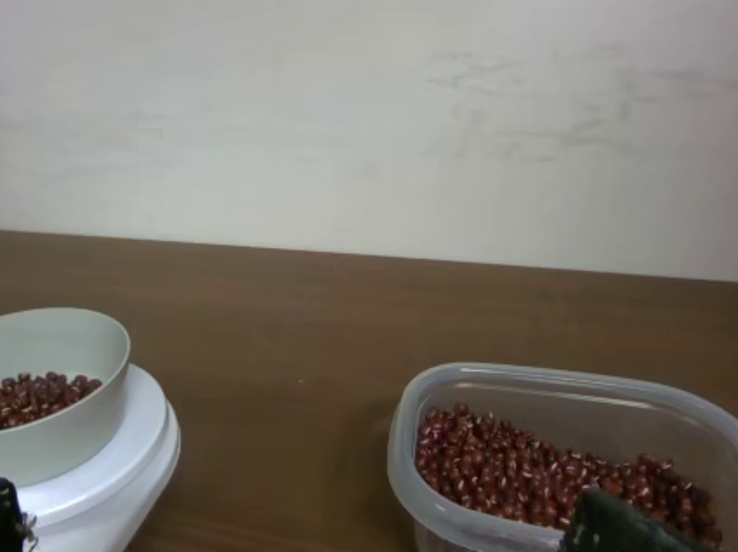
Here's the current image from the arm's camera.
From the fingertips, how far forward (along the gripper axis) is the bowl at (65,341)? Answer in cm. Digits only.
24.1
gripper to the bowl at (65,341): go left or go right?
left
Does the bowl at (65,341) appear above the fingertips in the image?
yep
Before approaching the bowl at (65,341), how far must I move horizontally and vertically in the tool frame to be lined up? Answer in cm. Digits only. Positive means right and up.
-15.0, -9.6
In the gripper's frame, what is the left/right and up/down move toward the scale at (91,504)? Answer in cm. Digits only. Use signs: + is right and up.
-10.6, -13.7
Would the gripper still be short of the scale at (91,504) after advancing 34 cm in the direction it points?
nope
